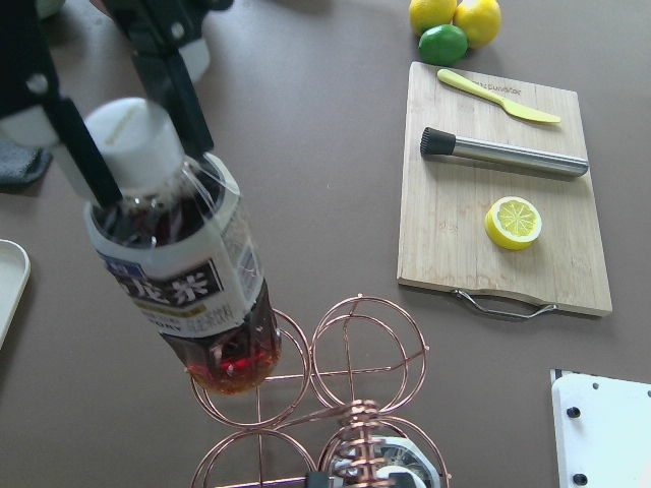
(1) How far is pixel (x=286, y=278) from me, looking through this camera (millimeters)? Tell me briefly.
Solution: About 502 mm from the camera.
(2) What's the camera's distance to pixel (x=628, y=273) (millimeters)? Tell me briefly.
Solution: Approximately 555 mm.
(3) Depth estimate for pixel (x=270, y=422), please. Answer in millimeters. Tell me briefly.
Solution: Approximately 429 mm.
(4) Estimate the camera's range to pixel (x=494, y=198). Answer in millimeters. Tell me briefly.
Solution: About 567 mm.
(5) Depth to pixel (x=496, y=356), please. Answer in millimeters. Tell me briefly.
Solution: Depth: 491 mm.
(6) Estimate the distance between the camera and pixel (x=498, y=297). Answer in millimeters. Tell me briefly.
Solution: Around 519 mm.
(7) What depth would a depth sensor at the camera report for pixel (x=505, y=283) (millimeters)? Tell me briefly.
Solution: Approximately 513 mm.
